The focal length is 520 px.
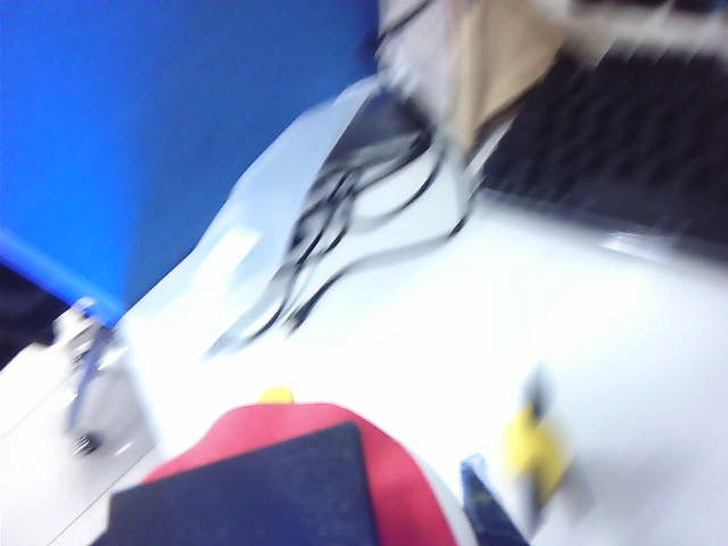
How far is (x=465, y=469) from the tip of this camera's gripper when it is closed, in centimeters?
21.1

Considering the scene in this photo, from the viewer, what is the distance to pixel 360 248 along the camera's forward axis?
0.43 metres

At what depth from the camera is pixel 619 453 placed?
9.99 inches

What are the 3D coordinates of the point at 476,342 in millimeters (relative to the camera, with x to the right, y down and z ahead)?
(67, 45, 327)

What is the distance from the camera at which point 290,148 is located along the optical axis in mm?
483

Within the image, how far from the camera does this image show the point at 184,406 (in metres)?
0.42

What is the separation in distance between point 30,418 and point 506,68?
2.39 m

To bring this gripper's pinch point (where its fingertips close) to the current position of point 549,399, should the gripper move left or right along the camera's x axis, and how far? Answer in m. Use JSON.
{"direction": "right", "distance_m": 0.107}

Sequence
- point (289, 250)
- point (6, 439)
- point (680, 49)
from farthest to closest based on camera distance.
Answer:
point (6, 439) > point (289, 250) > point (680, 49)

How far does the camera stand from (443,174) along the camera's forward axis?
1.419 ft

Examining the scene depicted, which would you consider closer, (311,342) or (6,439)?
(311,342)

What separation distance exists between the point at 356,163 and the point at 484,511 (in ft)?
1.41

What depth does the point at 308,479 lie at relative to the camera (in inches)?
2.42

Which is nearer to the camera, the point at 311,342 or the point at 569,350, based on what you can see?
the point at 569,350

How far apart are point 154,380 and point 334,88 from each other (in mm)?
335

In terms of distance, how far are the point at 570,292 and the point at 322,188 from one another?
10.21 inches

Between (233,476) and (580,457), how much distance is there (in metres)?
0.24

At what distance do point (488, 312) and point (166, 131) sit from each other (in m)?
0.33

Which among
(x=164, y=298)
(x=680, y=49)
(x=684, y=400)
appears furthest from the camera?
(x=164, y=298)

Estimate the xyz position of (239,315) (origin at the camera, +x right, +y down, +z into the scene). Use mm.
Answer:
(-111, 38, 439)

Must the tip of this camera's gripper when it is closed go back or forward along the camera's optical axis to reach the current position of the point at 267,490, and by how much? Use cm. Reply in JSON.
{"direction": "back", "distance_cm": 3.4}

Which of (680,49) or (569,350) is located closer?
(569,350)

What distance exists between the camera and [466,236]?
382 millimetres

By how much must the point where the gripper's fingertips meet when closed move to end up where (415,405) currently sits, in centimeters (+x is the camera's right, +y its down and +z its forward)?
(3.7, 4.6, 22.6)

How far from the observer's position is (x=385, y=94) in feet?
1.50

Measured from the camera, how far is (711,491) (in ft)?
0.74

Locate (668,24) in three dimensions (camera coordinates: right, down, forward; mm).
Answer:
(205, -170, 356)
